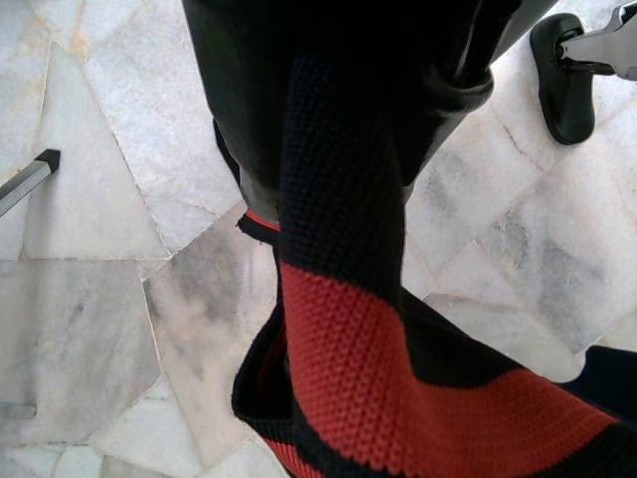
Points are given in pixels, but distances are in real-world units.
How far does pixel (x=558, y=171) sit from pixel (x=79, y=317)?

about 0.794 m

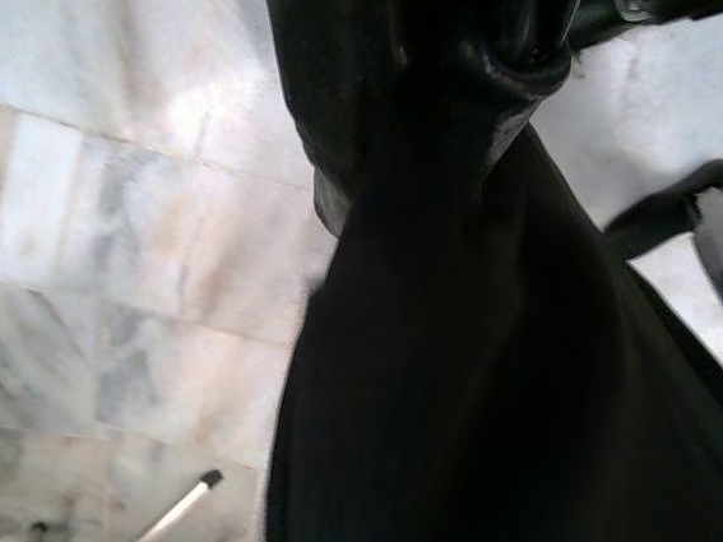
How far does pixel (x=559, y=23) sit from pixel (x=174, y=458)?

about 0.984 m

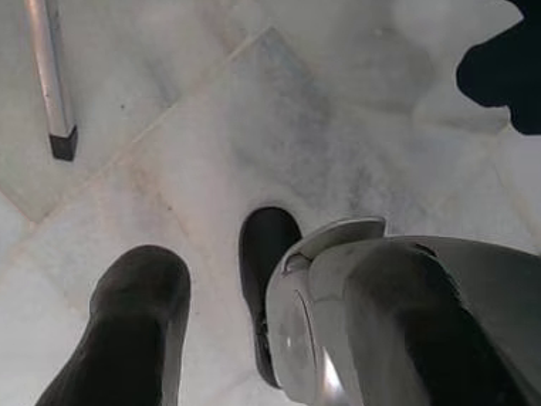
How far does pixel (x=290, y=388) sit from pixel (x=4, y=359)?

about 0.370 m

